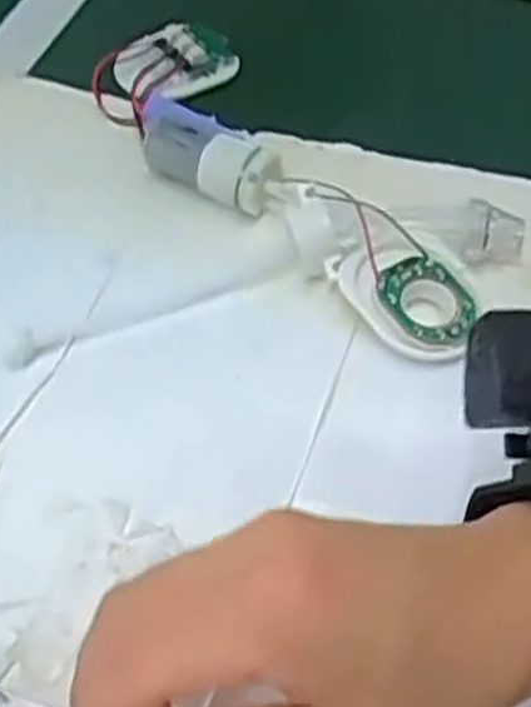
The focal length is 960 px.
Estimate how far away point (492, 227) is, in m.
0.380
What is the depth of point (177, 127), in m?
0.426
